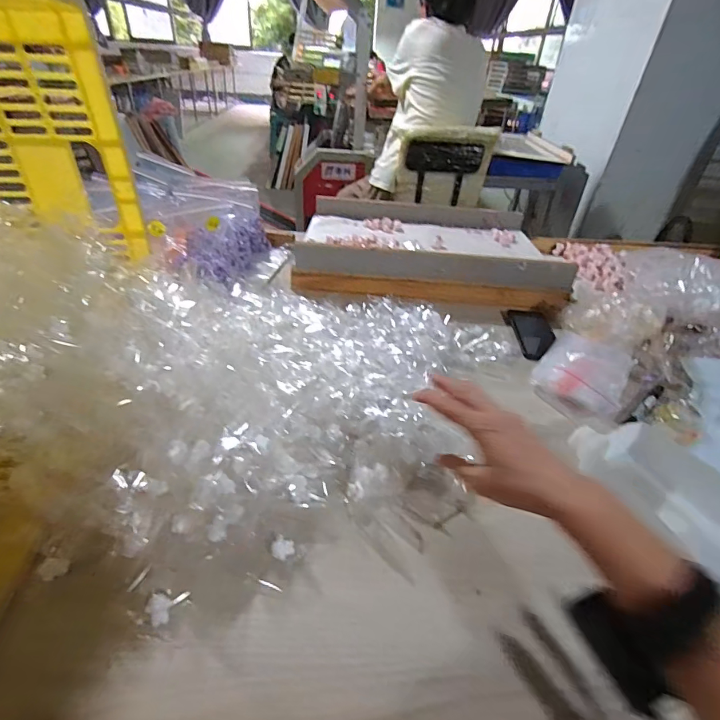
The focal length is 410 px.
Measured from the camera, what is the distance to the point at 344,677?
0.340 m

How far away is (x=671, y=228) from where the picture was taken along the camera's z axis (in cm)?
147.3

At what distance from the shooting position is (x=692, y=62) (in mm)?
1366

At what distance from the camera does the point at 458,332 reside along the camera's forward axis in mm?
734

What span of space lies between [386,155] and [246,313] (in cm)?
108.6

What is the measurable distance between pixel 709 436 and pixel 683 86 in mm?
1485

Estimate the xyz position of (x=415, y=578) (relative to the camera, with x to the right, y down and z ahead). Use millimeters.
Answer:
(54, 212, 400)

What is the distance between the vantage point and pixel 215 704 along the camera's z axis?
31.8cm

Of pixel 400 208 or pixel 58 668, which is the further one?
pixel 400 208

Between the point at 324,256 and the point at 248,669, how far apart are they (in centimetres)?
67.9

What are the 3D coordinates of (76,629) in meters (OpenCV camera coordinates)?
(-0.240, 0.228, 0.348)

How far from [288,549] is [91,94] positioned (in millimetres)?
646

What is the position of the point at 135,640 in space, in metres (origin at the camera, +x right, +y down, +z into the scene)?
(-0.188, 0.235, 0.345)

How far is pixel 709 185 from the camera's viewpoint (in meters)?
1.571

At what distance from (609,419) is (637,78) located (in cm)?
150.3

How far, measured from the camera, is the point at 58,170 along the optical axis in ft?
2.005

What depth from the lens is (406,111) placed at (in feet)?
4.568

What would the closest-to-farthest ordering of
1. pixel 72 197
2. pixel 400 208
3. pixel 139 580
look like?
pixel 139 580 → pixel 72 197 → pixel 400 208

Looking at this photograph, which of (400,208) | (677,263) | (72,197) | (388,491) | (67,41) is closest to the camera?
(388,491)

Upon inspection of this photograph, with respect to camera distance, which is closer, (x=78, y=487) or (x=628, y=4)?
(x=78, y=487)

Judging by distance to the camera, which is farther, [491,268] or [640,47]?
[640,47]

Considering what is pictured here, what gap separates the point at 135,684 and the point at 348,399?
33.1 centimetres

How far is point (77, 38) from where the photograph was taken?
0.530m
